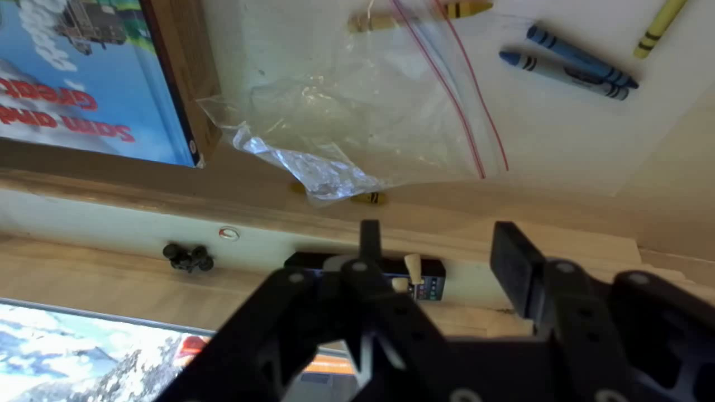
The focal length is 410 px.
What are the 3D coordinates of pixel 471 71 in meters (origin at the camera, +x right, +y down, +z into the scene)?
(0.071, -0.083, 0.260)

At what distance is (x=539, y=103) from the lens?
274 millimetres

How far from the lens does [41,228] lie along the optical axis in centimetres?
36.6

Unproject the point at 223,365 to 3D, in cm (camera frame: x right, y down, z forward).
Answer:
(-2.8, 3.4, 8.5)

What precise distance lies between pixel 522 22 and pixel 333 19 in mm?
109

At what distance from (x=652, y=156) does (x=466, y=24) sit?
17.8 centimetres

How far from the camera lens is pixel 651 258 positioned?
0.394 metres

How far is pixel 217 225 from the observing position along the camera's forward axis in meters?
0.324

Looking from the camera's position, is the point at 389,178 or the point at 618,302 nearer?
the point at 618,302

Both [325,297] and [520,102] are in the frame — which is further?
[520,102]

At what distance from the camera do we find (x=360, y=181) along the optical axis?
0.272m

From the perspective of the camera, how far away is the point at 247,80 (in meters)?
0.285

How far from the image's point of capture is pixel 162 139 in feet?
0.856

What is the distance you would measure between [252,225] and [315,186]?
0.264 feet

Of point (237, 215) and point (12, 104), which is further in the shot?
point (237, 215)

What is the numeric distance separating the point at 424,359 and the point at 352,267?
0.158 ft

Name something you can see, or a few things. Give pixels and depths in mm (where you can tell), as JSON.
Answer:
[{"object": "clear plastic bag", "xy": [335, 128]}, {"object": "box", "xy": [83, 83], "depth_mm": 230}]

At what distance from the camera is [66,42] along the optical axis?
0.208m
